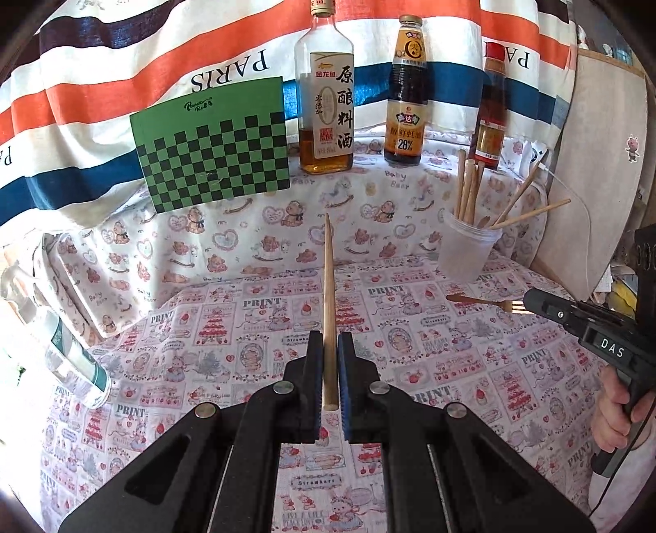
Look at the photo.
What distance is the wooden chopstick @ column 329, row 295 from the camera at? 147 mm
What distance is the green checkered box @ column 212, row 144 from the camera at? 221 mm
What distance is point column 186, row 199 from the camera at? 257 mm
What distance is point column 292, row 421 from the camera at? 69 mm
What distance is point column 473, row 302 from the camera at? 322 mm
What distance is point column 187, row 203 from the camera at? 260 mm
